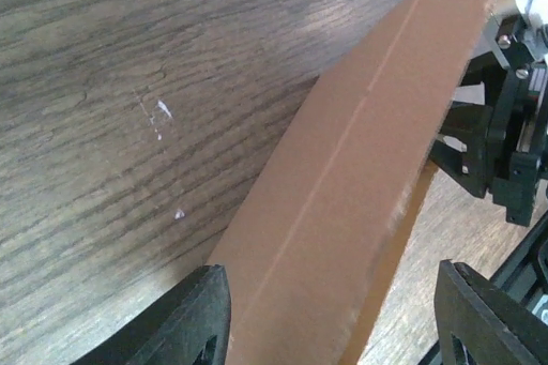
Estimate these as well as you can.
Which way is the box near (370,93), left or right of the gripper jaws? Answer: right
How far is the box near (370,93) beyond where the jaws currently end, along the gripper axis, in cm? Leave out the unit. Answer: 7.4
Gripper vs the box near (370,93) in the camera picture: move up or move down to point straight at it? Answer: up
